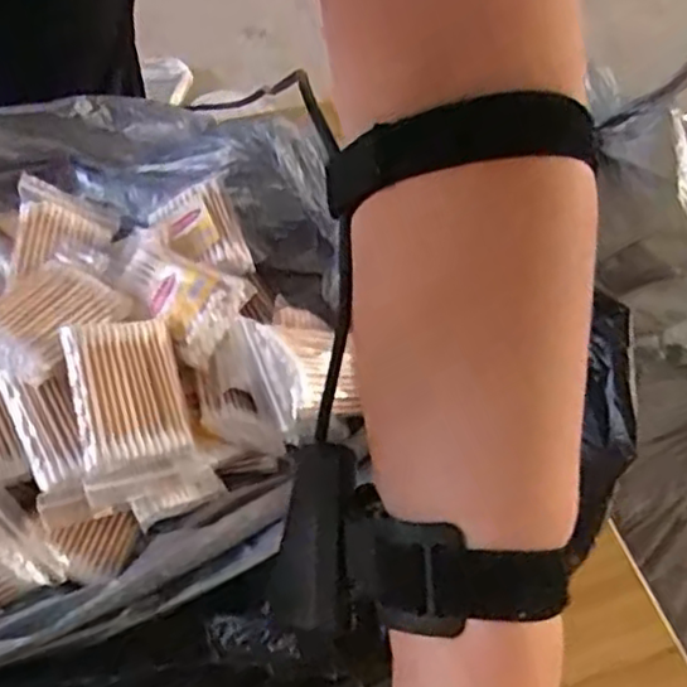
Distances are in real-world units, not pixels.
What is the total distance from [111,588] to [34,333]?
13.3 cm

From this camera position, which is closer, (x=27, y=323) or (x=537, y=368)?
(x=537, y=368)

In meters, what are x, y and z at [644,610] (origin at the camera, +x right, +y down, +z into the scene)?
(0.166, 0.148, 0.466)

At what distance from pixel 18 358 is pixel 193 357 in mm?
89

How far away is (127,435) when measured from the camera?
41.2 centimetres

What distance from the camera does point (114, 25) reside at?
0.647 meters

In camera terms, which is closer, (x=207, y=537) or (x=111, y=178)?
(x=207, y=537)

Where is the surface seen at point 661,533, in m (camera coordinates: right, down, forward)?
(0.243, 0.146, 0.645)

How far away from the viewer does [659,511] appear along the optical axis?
2.129 feet

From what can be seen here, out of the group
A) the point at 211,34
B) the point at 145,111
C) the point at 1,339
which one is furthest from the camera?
the point at 211,34

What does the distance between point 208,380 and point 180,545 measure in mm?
88

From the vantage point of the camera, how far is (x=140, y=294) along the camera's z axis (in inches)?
18.38

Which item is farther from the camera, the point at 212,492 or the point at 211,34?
the point at 211,34

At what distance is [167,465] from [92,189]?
0.233 meters

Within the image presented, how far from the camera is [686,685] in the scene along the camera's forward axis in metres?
0.445

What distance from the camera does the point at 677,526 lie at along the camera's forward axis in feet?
2.096

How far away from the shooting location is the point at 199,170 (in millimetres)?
570

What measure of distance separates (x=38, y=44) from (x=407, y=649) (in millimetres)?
560

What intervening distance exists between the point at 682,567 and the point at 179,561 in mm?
398

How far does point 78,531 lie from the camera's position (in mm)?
418

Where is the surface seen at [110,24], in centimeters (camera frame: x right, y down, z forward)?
(-18.3, -25.0, 64.5)

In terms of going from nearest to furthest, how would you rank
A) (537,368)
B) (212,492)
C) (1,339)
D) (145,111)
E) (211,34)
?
1. (537,368)
2. (1,339)
3. (212,492)
4. (145,111)
5. (211,34)

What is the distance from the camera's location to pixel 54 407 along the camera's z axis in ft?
1.355
